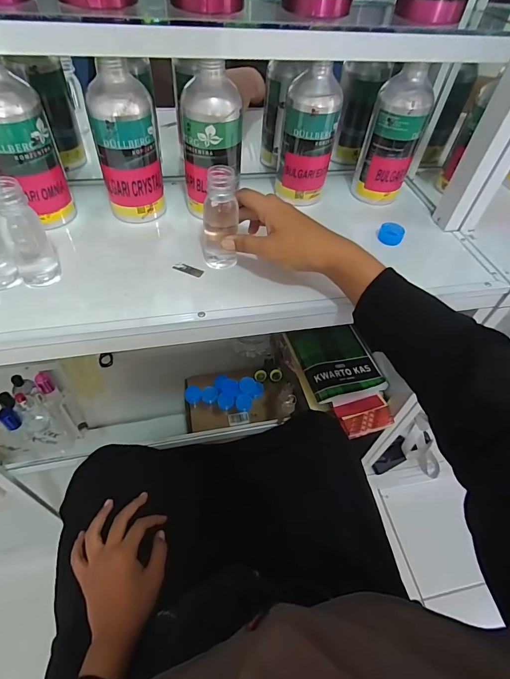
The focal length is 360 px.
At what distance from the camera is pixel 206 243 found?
46.4cm

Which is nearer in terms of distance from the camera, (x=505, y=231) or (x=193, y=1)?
(x=193, y=1)

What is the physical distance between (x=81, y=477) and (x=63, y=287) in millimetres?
344

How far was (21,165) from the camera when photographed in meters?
0.393

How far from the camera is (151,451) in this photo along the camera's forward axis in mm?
680

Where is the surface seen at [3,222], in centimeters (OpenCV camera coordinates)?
(-23.9, -11.3, 33.9)

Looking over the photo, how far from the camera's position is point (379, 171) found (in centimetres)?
50.4

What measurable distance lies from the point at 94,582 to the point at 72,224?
45.4cm

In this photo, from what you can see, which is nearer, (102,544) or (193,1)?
(193,1)

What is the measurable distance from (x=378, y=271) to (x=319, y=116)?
0.770 feet

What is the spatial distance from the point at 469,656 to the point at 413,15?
542 millimetres

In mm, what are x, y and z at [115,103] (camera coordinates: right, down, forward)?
(-150, -255, 376)

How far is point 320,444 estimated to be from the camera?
642 mm

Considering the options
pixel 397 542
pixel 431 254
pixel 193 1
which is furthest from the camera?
pixel 397 542

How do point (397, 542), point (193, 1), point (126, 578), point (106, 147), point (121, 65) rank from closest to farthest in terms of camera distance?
point (193, 1), point (121, 65), point (106, 147), point (126, 578), point (397, 542)

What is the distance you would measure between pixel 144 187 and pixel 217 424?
0.613 metres

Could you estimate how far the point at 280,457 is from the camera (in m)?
0.678

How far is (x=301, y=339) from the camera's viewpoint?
2.492ft

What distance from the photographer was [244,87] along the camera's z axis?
670mm

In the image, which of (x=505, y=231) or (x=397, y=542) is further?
(x=397, y=542)

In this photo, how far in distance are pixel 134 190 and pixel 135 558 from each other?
18.17 inches

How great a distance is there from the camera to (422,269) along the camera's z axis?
595mm

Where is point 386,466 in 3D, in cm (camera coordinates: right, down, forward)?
(36.0, 34.3, 102.2)
